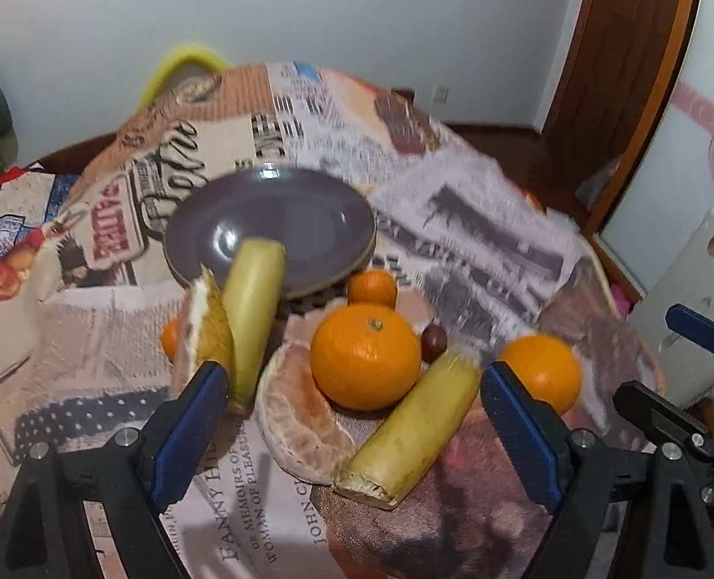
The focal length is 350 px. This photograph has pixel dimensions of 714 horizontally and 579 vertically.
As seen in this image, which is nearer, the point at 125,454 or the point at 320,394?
the point at 125,454

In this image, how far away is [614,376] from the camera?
250 mm

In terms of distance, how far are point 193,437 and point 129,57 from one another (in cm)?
153.1

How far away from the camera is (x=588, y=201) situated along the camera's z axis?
1.48 m

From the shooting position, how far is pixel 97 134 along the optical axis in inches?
42.87

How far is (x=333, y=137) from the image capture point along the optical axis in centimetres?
49.2

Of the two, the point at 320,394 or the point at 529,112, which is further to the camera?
the point at 529,112

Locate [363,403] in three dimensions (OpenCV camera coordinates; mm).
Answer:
(4, 66, 192)

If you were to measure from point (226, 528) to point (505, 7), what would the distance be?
2163mm

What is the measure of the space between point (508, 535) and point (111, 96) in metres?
1.68

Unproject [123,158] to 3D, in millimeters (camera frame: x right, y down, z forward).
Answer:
(-394, -216, 458)

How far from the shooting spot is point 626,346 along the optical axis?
28.1 centimetres

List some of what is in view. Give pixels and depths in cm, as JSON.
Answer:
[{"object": "desk", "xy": [480, 241], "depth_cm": 34.0}, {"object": "purple plate", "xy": [321, 224], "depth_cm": 32.6}, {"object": "peeled citrus segment", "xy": [299, 416], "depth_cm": 18.5}]

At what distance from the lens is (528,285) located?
12.51 inches

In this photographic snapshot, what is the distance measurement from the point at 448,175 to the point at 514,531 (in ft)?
1.30

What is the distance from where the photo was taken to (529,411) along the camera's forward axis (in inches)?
3.22

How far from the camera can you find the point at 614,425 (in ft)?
0.68

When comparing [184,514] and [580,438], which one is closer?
[580,438]
